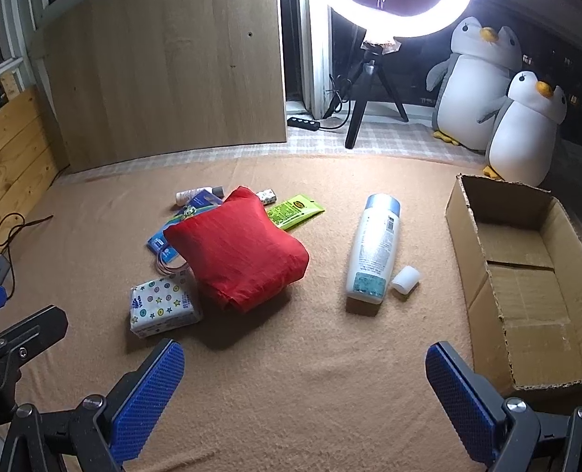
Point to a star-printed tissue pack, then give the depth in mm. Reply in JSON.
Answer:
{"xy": [163, 303], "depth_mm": 262}

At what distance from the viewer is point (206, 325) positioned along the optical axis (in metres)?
0.274

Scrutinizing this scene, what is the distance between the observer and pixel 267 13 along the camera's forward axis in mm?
375

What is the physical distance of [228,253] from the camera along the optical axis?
0.263 metres

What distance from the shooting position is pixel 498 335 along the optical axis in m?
0.176

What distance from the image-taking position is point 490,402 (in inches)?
2.30

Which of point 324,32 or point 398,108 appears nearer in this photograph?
point 324,32

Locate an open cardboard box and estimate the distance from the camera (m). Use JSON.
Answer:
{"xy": [530, 280], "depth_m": 0.259}

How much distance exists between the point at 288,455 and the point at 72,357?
0.273 metres

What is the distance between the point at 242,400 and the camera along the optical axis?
219 mm

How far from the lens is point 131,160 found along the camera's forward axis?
1.826 ft

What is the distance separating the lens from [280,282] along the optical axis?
10.36 inches

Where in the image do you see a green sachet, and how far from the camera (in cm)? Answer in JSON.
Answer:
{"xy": [294, 211], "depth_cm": 36.4}

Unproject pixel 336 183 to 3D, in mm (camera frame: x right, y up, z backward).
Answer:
(66, 77, -413)

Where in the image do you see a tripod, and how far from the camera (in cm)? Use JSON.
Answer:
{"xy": [369, 74], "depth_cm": 43.3}

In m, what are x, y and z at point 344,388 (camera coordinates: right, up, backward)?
(0.045, -0.131, -0.219)

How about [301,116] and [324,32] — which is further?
[301,116]

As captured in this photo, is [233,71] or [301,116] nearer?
[233,71]

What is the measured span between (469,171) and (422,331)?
32.9cm

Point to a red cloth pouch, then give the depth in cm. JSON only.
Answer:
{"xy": [237, 249], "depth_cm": 26.5}

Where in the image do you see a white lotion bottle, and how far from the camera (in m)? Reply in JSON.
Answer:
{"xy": [374, 249], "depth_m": 0.288}

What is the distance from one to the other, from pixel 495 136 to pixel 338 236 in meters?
0.330

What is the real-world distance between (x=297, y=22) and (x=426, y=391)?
2.069 feet
